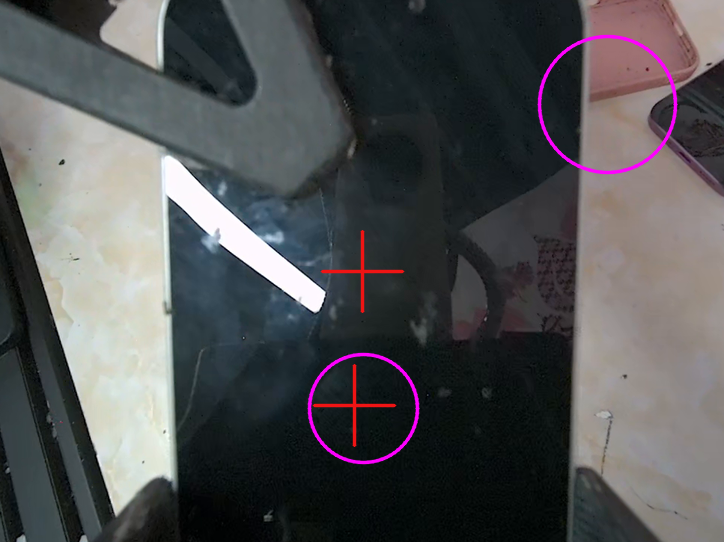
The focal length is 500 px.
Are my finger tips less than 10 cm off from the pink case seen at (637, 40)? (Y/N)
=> N
